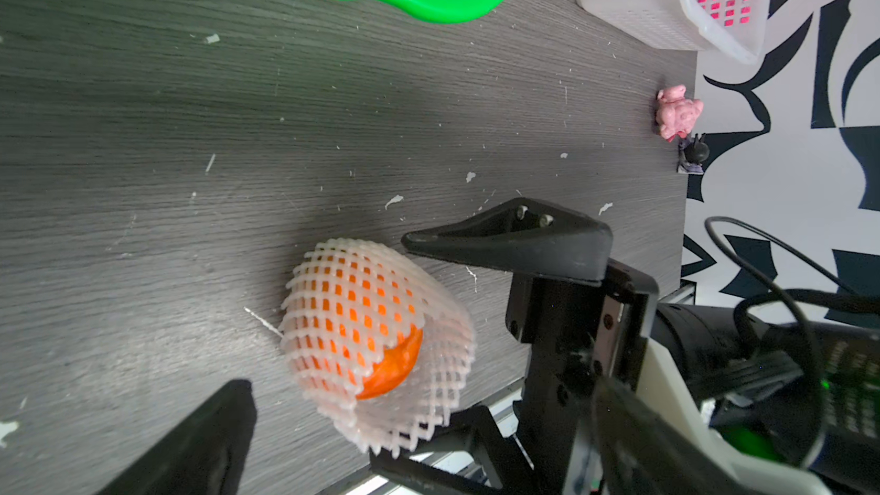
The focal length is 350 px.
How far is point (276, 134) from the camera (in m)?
0.194
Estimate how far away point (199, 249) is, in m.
0.177
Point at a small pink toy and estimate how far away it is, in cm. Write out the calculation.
Position in the image: (679, 112)
Edge pixels: (673, 87), (686, 136)
Size in the image = sqrt((686 - 673)^2 + (136 - 87)^2) = 51 px
Actual size ≈ 6.8 cm
Distance from the camera = focal length * actual size / size in the image = 350 * 6.8 / 51 = 46.7 cm
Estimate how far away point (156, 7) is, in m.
0.158
